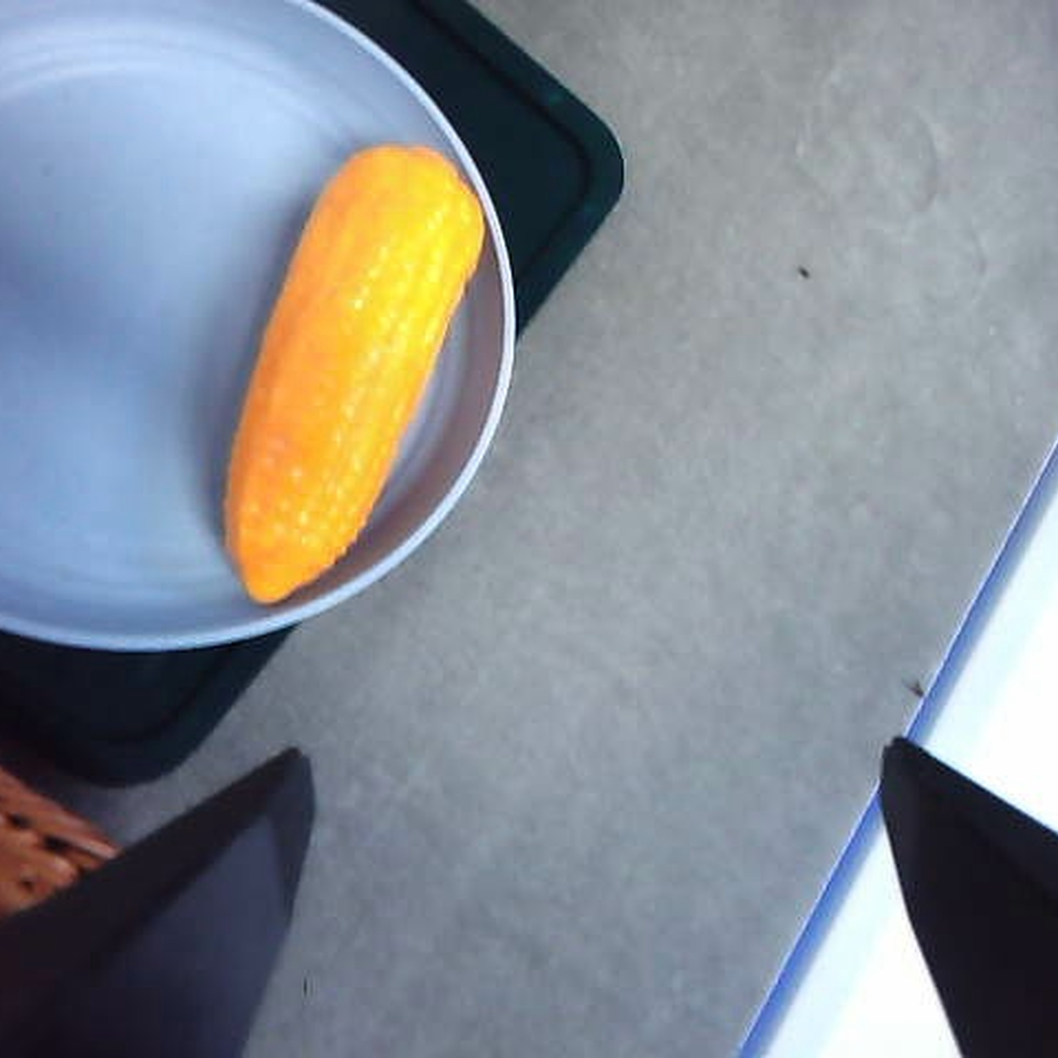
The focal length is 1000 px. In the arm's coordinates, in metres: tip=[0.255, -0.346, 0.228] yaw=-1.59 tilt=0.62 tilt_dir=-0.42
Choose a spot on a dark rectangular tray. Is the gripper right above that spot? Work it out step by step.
Dark rectangular tray: pixel (115, 717)
Where the gripper would land: (432, 753)
Offset right in the image ≈ -0.090 m
Offset up in the image ≈ 0.011 m
Image right, in the arm's axes = (cos(yaw), sin(yaw)) = (cos(-1.59), sin(-1.59)) = (-0.019, -1.000)
Image up, in the arm's axes = (-sin(yaw), cos(yaw)) = (1.000, -0.019)
Move = offset right × image right + offset up × image up = -0.090 × (-0.019, -1.000) + 0.011 × (1.000, -0.019) = (0.013, 0.090) m
Goal = tip + move = (0.255, -0.346) + (0.013, 0.090) = (0.268, -0.256) m
Distance to move = √(0.013² + 0.090²) = 0.091 m
Lined up (within 0.02 m)? 0.091 ≥ 0.02, so no
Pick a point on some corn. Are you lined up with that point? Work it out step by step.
Corn: pixel (391, 243)
Where the gripper would land: (432, 753)
Offset right in the image ≈ -0.022 m
Offset up in the image ≈ 0.138 m
Image right, in the arm's axes = (cos(yaw), sin(yaw)) = (cos(-1.59), sin(-1.59)) = (-0.019, -1.000)
Image up, in the arm's axes = (-sin(yaw), cos(yaw)) = (1.000, -0.019)
Move = offset right × image right + offset up × image up = -0.022 × (-0.019, -1.000) + 0.138 × (1.000, -0.019) = (0.138, 0.019) m
Goal = tip + move = (0.255, -0.346) + (0.138, 0.019) = (0.393, -0.327) m
Distance to move = √(0.138² + 0.019²) = 0.139 m
Lined up (within 0.02 m)? 0.139 ≥ 0.02, so no
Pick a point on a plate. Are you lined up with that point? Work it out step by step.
Plate: pixel (106, 166)
Where the gripper would land: (432, 753)
Offset right in the image ≈ -0.105 m
Offset up in the image ≈ 0.177 m
Image right, in the arm's axes = (cos(yaw), sin(yaw)) = (cos(-1.59), sin(-1.59)) = (-0.019, -1.000)
Image up, in the arm's axes = (-sin(yaw), cos(yaw)) = (1.000, -0.019)
Move = offset right × image right + offset up × image up = -0.105 × (-0.019, -1.000) + 0.177 × (1.000, -0.019) = (0.179, 0.102) m
Goal = tip + move = (0.255, -0.346) + (0.179, 0.102) = (0.434, -0.244) m
Distance to move = √(0.179² + 0.102²) = 0.206 m
Lined up (within 0.02 m)? 0.206 ≥ 0.02, so no
